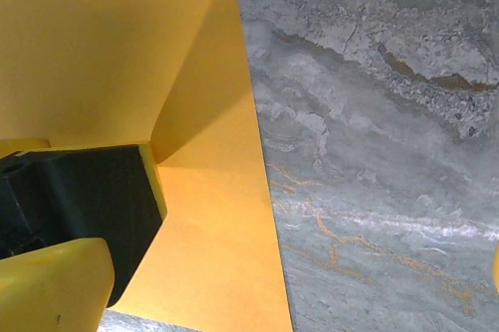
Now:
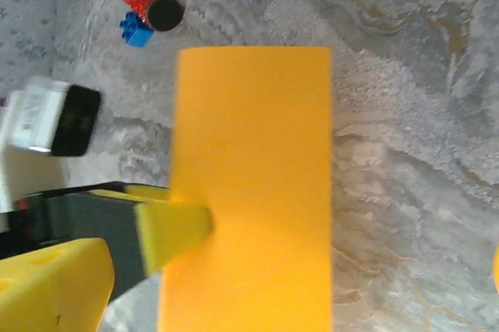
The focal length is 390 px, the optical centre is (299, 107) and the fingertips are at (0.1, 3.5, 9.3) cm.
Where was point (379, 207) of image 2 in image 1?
[266, 117]
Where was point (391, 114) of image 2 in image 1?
out of view
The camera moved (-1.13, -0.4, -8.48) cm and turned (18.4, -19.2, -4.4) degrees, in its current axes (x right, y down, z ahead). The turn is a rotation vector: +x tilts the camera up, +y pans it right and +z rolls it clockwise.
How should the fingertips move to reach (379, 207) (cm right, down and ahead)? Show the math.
Same point in image 1: (266, 117)
Lens distortion: small
Corrected for the turn = (266, 117) rotated by (-18.4, 19.2, 4.4) degrees = (396, 254)
Disparity in y = 254 - 207 = 47 px
Pixels from centre = 254 - 107 = 147 px
Depth = (focal length × move down - pixels from centre × move ahead) / disparity = (390 × (-0.4) - 147 × (-8.48)) / 47 = (-156 - (-1246.56)) / 47 = 1090.56 / 47 = 23.2 cm
Right of the camera = (x - centre x) × depth / focal length = (379 - 299) × 23.2 / 390 = 4.8 cm
Down from the camera = (y - centre y) × depth / focal length = (207 - 107) × 23.2 / 390 = 5.9 cm
Offset = (right, down, depth) - fingertips = (4.8, 5.9, 23.2) - (0.1, 3.5, 9.3) = (4.7, 2.4, 13.9) cm
Between the fingers? no
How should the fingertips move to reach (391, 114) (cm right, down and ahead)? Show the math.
Same point in image 1: out of view, so can't triangulate
Estimated depth ≈ 23.1 cm
Right of the camera = (x - centre x) × depth / focal length = (391 - 299) × 23.1 / 390 = 5.4 cm
Down from the camera = (y - centre y) × depth / focal length = (114 - 107) × 23.1 / 390 = 0.4 cm
Offset = (right, down, depth) - fingertips = (5.4, 0.4, 23.1) - (0.1, 3.5, 9.3) = (5.3, -3.1, 13.8) cm
Between the fingers? no
